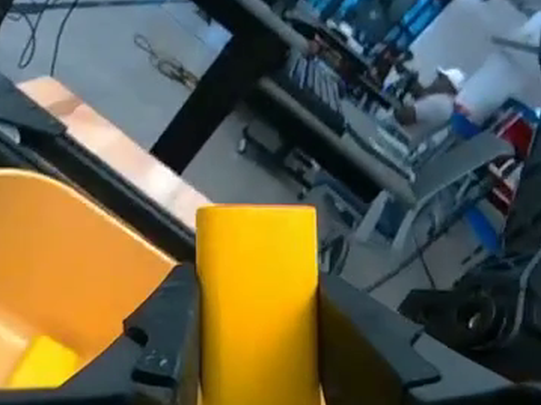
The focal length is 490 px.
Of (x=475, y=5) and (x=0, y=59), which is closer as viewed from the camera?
(x=0, y=59)

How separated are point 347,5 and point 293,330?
3747 mm

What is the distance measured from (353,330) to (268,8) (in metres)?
0.863

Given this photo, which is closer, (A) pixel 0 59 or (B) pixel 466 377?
(B) pixel 466 377

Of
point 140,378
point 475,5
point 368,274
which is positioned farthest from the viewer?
point 475,5

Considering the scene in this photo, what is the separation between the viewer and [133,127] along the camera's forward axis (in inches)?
95.67

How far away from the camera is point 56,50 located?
2.475 meters

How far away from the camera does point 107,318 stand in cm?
23.2

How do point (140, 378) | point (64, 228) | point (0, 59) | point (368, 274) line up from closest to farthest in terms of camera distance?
point (140, 378) → point (64, 228) → point (0, 59) → point (368, 274)

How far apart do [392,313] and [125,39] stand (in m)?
3.625

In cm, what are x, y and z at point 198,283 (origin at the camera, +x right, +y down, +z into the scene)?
(-1.5, 1.6, 9.6)

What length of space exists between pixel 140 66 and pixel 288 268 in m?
3.339

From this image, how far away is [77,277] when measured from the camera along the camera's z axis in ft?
0.730

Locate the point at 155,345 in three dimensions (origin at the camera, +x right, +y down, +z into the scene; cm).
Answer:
(-1.7, 2.1, 6.9)

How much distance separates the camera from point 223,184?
2.679m

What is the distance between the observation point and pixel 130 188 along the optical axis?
36.9cm

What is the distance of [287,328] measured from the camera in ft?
0.304

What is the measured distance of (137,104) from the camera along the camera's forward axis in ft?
8.813

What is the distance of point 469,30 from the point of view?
4402mm

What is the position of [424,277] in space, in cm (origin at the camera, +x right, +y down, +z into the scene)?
(116.1, 58.1, 389.7)

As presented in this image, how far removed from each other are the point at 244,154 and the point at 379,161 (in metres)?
2.399

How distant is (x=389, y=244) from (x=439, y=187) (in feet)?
1.056

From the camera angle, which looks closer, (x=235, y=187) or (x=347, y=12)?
(x=235, y=187)
